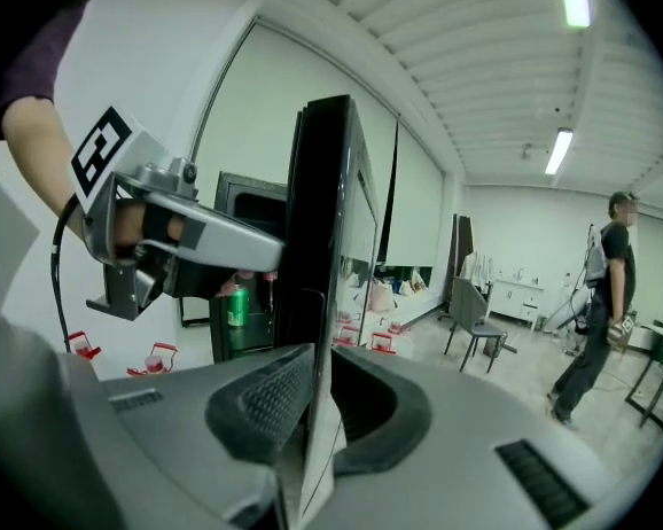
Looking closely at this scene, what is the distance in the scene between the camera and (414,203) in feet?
7.283

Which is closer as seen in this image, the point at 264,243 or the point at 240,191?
the point at 264,243

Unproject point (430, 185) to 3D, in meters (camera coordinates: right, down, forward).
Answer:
(1.682, -1.316, 2.542)

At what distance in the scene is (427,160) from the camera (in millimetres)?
2347

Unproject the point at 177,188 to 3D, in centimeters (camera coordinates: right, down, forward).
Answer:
(-13.6, -6.6, 11.3)

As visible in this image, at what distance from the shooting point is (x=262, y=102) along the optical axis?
778 mm

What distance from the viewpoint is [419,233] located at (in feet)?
8.071

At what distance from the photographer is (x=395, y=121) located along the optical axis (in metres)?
1.691

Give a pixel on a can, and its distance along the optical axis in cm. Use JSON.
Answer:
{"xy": [236, 304], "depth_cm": 50.7}

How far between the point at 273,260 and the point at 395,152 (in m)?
2.257

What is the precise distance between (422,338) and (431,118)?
116.93 inches

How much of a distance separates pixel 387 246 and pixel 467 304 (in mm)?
1007

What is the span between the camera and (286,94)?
85.3 cm

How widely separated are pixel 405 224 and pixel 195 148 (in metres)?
2.226

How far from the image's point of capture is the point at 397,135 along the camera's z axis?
1.738 m

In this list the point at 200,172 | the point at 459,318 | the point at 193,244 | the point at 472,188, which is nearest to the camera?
the point at 193,244

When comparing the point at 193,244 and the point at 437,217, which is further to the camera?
the point at 437,217

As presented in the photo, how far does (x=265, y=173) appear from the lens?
92.8cm
